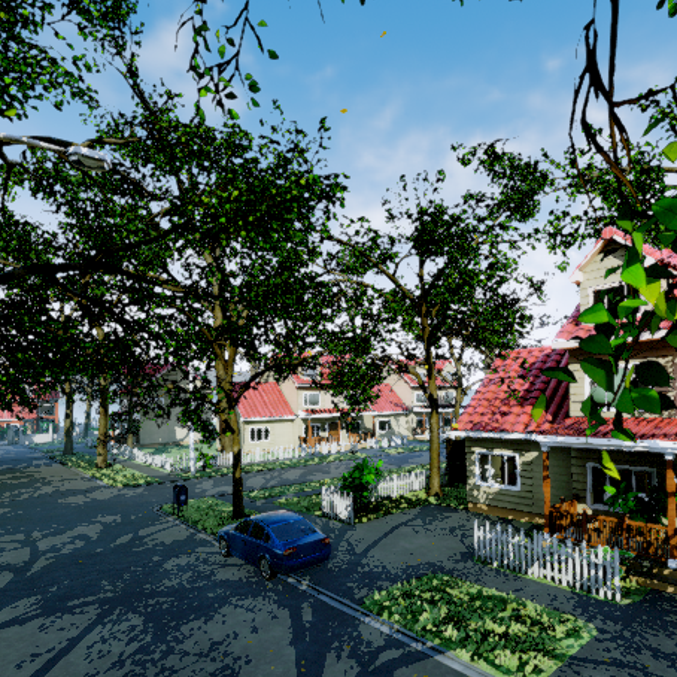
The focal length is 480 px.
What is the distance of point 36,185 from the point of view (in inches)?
726

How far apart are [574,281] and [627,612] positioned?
9.44m

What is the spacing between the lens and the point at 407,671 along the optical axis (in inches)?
303

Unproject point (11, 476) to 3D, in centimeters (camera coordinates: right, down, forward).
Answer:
(-2318, 1019, 3579)

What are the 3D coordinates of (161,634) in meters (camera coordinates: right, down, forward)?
(-3.67, 6.25, 9.75)

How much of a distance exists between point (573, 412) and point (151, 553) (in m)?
14.4

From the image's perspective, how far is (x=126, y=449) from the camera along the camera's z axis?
147 ft

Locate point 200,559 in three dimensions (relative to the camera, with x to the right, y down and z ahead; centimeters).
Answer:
(-421, 694, 1456)

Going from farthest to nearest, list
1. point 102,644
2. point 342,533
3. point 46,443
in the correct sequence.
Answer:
point 46,443 > point 342,533 > point 102,644

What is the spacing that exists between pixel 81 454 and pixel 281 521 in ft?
147

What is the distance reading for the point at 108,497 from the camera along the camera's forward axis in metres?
25.9

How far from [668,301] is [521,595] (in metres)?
11.2

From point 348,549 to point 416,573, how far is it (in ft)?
9.89

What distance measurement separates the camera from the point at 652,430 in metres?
11.4

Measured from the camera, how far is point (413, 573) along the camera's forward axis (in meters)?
12.1

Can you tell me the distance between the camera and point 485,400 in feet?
62.0

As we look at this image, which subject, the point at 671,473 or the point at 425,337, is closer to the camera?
the point at 671,473

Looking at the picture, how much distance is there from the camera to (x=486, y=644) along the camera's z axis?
27.2 feet

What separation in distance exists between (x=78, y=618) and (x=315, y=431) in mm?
35296

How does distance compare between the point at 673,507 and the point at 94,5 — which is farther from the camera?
the point at 94,5

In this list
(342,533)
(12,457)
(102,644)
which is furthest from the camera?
(12,457)

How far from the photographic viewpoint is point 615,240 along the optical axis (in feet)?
45.6

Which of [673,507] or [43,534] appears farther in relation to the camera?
[43,534]
